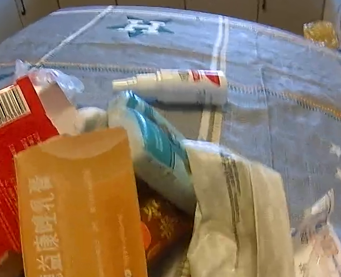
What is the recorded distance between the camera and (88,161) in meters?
0.102

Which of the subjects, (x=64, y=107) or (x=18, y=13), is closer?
(x=64, y=107)

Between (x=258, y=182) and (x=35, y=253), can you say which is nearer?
(x=35, y=253)

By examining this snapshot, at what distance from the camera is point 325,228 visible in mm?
154

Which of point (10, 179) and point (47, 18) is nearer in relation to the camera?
point (10, 179)

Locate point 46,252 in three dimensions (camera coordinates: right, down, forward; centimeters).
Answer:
(-4.4, 4.0, 9.0)

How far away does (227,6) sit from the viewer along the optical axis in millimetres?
1366

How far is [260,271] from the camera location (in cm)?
11.1

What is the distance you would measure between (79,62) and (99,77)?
0.177 feet

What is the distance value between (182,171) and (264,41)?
0.378 metres

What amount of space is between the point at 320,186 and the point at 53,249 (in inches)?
7.64

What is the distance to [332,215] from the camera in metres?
0.181

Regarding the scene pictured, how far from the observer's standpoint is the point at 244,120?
9.85 inches

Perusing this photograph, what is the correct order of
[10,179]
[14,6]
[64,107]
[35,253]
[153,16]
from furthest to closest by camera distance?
1. [14,6]
2. [153,16]
3. [64,107]
4. [10,179]
5. [35,253]

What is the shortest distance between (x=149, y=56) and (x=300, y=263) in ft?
0.912

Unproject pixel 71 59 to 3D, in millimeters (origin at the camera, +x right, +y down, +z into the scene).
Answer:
(-115, -103, 336)

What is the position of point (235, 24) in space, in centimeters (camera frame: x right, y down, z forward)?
(12.5, -20.6, 48.0)

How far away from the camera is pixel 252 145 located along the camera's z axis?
8.90 inches

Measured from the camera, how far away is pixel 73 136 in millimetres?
105

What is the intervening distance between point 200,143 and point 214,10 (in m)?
1.444

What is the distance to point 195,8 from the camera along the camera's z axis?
55.61 inches

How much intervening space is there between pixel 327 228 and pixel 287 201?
38 mm

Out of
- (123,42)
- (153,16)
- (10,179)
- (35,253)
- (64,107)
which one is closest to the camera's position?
(35,253)
